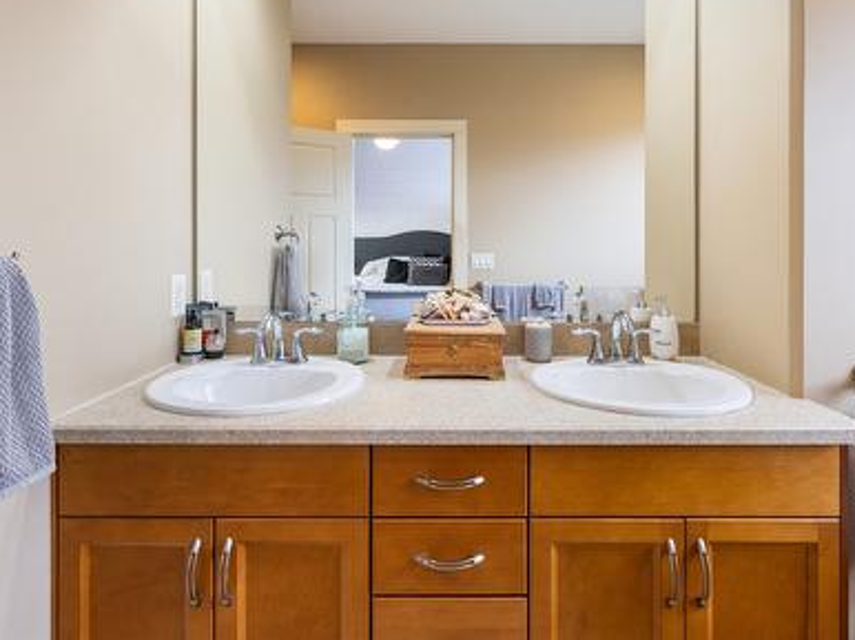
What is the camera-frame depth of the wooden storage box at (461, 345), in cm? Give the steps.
Edge pixels: (405, 349), (504, 349)
True size parallel to the image plane ≈ 25.2 cm
Apparent size = 504 − 405 = 99 px
Focal length ≈ 540 px
Distance from the camera = focal length × true size ÷ apparent size = 540 × 25.2 ÷ 99 = 137.5 cm
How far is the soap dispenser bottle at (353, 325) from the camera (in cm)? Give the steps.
Edge pixels: (354, 287), (354, 364)
True size parallel to the image plane ≈ 22.1 cm
Apparent size = 364 − 287 = 77 px
Distance from the camera = focal length × true size ÷ apparent size = 540 × 22.1 ÷ 77 = 155.0 cm
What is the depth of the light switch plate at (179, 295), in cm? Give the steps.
Edge pixels: (179, 273), (179, 316)
True size parallel to the image plane ≈ 12.0 cm
Apparent size = 316 − 273 = 43 px
Distance from the camera = focal length × true size ÷ apparent size = 540 × 12.0 ÷ 43 = 150.7 cm
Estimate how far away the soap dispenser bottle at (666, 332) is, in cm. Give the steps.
Edge pixels: (664, 297), (664, 360)
True size parallel to the image plane ≈ 17.9 cm
Apparent size = 360 − 297 = 63 px
Distance from the camera = focal length × true size ÷ apparent size = 540 × 17.9 ÷ 63 = 153.4 cm
